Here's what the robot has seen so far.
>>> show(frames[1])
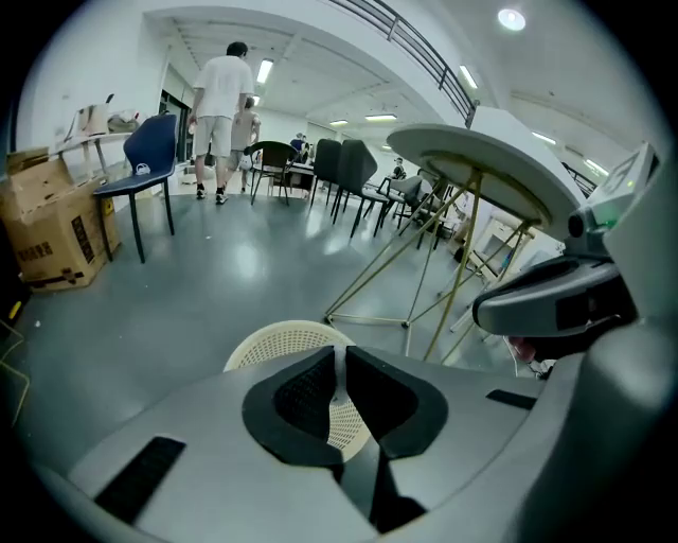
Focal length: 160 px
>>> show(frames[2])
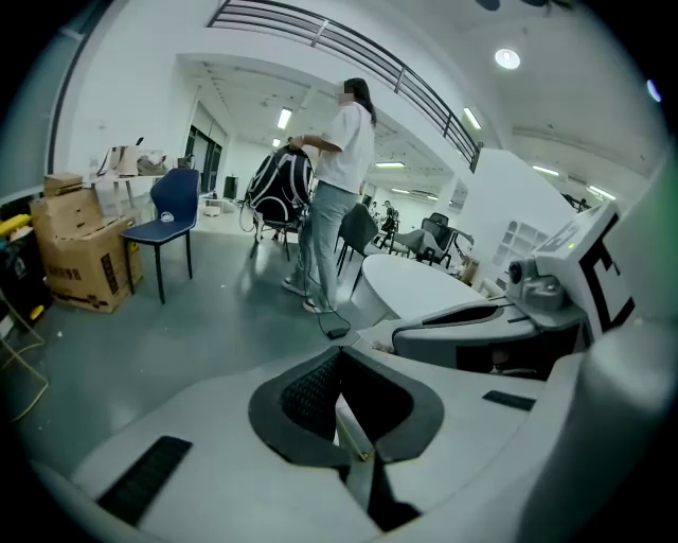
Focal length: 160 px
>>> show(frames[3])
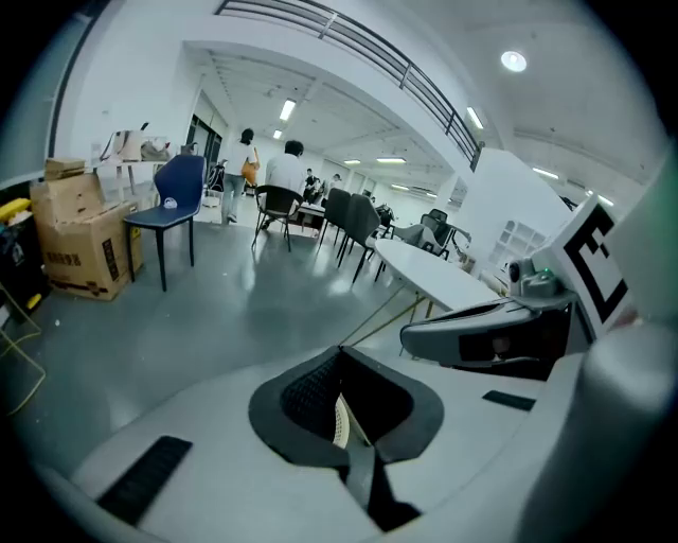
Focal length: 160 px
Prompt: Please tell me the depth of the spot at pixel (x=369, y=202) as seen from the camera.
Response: 53 inches

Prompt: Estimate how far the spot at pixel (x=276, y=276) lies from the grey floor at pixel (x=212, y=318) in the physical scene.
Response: 26 inches

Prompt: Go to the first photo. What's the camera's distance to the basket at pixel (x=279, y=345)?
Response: 13 inches

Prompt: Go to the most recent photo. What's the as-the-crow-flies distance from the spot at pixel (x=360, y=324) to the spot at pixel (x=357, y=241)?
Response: 32 inches

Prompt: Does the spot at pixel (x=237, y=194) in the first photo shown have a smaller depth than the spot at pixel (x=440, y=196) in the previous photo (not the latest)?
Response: yes

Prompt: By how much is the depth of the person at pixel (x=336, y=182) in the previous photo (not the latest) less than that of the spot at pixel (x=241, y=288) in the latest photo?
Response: 8 inches

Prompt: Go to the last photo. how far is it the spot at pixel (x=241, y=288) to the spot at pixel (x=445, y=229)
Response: 130 inches

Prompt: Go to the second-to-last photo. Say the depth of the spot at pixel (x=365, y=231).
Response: 55 inches

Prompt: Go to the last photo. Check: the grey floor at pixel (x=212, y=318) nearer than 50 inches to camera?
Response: yes

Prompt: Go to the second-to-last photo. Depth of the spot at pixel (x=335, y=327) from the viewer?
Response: 44 inches

